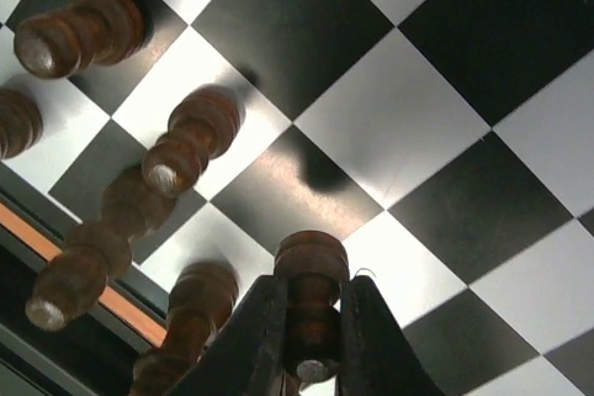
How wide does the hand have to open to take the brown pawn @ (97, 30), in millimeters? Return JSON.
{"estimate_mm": 11}
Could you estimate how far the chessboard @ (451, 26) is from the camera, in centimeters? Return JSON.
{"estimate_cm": 10.0}
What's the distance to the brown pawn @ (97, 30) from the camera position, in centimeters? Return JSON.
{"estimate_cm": 9.6}
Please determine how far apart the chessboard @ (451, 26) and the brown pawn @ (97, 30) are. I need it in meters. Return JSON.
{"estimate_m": 0.072}
